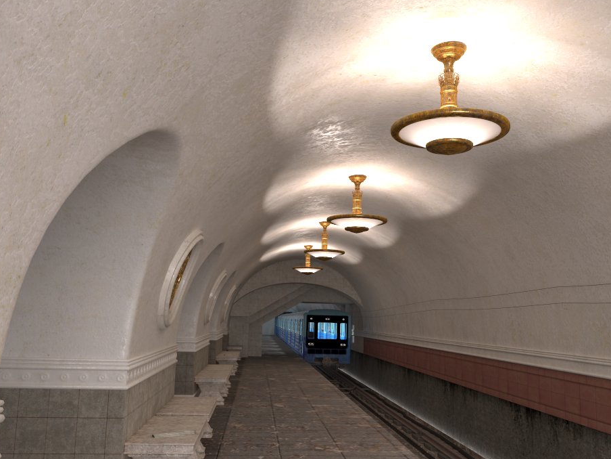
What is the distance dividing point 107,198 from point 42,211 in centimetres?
229

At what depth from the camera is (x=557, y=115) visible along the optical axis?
19.7ft

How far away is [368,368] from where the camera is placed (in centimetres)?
2416

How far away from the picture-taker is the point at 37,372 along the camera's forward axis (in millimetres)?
5230

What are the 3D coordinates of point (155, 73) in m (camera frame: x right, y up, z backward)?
(-0.78, 0.82, -3.16)

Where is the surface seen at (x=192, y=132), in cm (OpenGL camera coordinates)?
(-83, 71, -440)

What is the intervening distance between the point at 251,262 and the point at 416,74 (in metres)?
12.8

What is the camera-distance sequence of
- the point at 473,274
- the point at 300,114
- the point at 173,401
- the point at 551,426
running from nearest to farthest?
the point at 300,114, the point at 173,401, the point at 551,426, the point at 473,274

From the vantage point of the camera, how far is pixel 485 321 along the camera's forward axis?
11520mm

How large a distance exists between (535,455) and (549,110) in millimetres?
6167

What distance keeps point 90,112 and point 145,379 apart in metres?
3.99

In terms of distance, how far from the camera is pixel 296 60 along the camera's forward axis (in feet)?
15.4

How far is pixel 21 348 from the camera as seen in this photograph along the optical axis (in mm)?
5254

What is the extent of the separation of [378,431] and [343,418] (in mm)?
1190

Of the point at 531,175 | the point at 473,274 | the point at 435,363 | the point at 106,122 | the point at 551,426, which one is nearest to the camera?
the point at 106,122

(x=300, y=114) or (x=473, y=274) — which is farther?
(x=473, y=274)

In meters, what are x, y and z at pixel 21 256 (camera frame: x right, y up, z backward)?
(-1.25, -0.12, -2.66)

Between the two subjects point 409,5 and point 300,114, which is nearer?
point 409,5

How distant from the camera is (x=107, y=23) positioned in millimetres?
2431

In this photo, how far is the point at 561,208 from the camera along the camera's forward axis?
747cm

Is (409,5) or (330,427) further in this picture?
(330,427)

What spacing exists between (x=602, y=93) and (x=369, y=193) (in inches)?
241

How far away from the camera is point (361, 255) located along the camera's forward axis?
1833 centimetres
